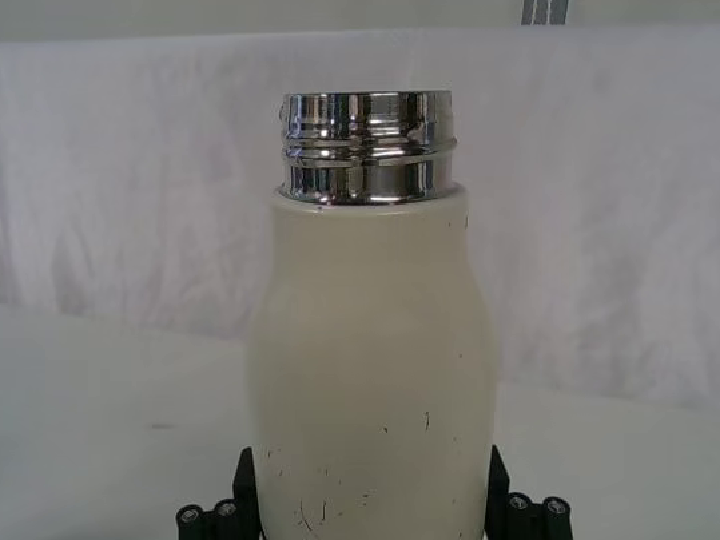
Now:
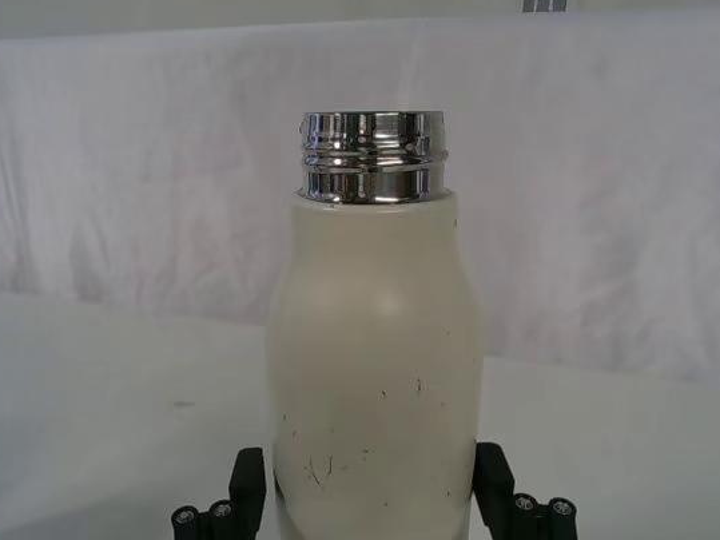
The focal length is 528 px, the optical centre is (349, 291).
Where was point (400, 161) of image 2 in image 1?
[400, 151]
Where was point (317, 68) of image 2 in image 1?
[311, 79]
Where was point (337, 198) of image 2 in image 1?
[325, 198]
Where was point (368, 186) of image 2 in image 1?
[361, 183]
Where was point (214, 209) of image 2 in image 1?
[202, 221]
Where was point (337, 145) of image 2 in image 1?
[323, 132]
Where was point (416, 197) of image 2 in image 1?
[419, 195]
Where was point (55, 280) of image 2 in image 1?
[36, 291]
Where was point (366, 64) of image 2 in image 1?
[362, 76]
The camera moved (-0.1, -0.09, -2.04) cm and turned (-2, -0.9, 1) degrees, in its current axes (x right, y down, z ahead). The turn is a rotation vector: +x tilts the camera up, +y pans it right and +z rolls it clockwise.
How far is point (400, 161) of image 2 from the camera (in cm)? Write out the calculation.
In image 1: (400, 151)
Lens distortion: small
With the camera's turn undone = (400, 151) rotated by (2, 0.9, -1) degrees = (406, 130)
Parallax in y = 130 − 161 = -31 px
Pixels from centre = 130 − 291 = -161 px
Depth = (focal length × move down − pixels from centre × move ahead) ÷ parallax = (528 × (-0.09) − (-161) × (-2.04)) ÷ (-31) = (-47.52 − 328.44) ÷ (-31) = -375.96 ÷ (-31) = 12.1 cm
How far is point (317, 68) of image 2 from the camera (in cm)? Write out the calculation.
In image 1: (311, 79)
Lens distortion: small
With the camera's turn undone = (311, 79) rotated by (2, 0.9, -1) degrees = (315, 58)
Parallax in y = 58 − 68 = -10 px
Pixels from centre = 58 − 291 = -233 px
Depth = (focal length × move down − pixels from centre × move ahead) ÷ parallax = (528 × (-0.09) − (-233) × (-2.04)) ÷ (-10) = (-47.52 − 475.32) ÷ (-10) = -522.84 ÷ (-10) = 52.3 cm
